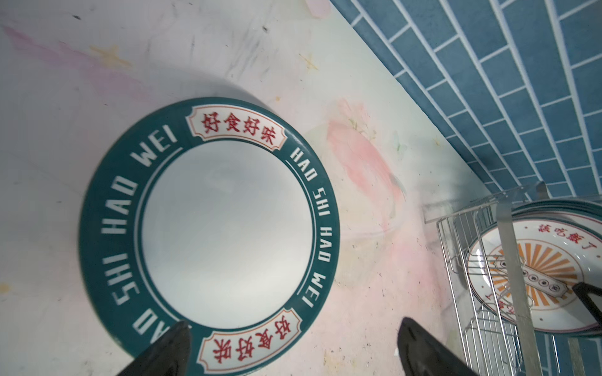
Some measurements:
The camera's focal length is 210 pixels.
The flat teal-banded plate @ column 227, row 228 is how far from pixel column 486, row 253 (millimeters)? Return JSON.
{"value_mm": 431}
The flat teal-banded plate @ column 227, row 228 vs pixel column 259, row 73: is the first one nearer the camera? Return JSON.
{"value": true}
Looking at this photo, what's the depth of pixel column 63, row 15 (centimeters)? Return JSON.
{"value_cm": 14.4}
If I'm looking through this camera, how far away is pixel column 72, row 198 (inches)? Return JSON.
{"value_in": 5.0}
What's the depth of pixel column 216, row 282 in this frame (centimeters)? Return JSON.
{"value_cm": 15.9}
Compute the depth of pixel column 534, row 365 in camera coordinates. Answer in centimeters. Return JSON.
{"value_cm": 24.3}
